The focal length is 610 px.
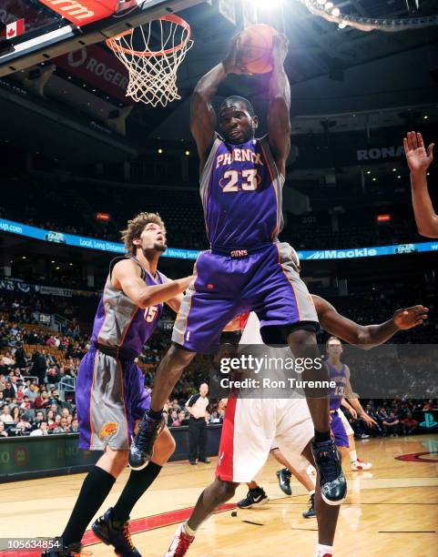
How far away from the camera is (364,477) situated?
9.84m

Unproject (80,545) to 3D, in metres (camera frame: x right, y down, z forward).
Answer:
(-0.86, 1.66, 3.82)

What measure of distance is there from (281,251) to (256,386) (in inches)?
71.2

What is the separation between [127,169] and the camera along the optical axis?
102 feet

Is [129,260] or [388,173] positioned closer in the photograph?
[129,260]

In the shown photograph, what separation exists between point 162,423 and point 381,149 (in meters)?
31.0

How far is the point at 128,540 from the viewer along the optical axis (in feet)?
13.4

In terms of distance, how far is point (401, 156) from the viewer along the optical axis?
3162cm

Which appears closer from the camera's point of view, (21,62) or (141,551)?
(141,551)

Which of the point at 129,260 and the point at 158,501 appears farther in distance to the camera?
the point at 158,501

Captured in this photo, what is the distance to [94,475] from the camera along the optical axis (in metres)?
3.96

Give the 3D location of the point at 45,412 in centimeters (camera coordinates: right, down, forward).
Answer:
(-382, 296, 1355)

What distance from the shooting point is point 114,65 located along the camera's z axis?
2383cm

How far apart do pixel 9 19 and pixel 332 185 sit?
28308 millimetres

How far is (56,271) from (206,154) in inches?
1013

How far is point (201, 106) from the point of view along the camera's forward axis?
3717 mm

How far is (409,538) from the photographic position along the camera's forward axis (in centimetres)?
475

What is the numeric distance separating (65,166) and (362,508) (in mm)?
25080

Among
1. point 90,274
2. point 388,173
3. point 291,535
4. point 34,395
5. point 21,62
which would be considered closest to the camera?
point 291,535

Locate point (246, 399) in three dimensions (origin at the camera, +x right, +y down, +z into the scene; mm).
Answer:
(205, 903, 4598)

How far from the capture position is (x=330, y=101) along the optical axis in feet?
102

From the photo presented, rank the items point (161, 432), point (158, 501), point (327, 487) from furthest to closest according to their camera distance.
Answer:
point (158, 501), point (161, 432), point (327, 487)

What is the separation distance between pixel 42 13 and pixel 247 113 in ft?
13.9
